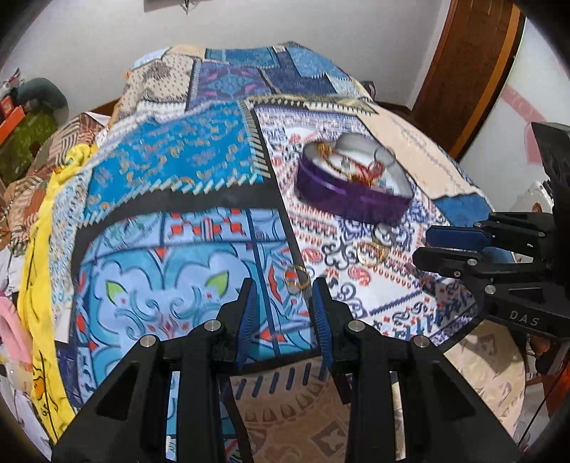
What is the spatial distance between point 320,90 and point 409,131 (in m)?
0.320

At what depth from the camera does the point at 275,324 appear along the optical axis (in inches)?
5.11

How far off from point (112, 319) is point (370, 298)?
177 millimetres

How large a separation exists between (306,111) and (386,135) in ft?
0.430

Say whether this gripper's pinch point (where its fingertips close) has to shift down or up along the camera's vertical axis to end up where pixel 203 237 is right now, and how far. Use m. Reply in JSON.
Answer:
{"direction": "up", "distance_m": 0.029}

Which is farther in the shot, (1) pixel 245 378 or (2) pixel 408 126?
(2) pixel 408 126

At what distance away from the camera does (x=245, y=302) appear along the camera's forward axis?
3.79 inches

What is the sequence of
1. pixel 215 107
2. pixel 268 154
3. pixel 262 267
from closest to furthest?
pixel 262 267, pixel 268 154, pixel 215 107

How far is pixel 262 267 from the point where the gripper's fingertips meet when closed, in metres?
0.027

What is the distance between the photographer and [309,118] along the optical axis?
10.94 inches

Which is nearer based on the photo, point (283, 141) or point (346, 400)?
point (346, 400)

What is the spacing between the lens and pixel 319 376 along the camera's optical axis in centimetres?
10.4

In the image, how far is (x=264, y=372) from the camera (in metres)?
0.111

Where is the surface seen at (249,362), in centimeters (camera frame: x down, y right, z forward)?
(8.0, -2.2, 11.4)

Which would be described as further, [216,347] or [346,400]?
[346,400]

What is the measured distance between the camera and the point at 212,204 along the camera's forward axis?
0.169 metres

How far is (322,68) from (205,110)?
19.04 inches

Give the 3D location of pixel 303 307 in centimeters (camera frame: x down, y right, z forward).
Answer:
(5.2, 1.2, 13.9)

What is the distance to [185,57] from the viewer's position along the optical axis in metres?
0.452

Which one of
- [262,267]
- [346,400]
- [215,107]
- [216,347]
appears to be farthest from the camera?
[215,107]

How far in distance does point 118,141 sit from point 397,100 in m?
2.336

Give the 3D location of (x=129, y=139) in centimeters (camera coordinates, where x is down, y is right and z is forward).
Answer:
(-12.0, -20.8, 21.8)

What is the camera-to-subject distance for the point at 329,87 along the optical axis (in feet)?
1.826

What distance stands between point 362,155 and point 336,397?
0.664 feet

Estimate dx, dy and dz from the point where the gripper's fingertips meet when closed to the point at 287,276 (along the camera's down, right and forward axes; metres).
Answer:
(-0.002, 0.002, 0.021)

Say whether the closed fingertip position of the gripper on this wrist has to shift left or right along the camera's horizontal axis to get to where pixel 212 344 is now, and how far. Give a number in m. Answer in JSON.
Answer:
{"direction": "left", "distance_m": 0.026}

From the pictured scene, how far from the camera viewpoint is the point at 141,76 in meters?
0.393
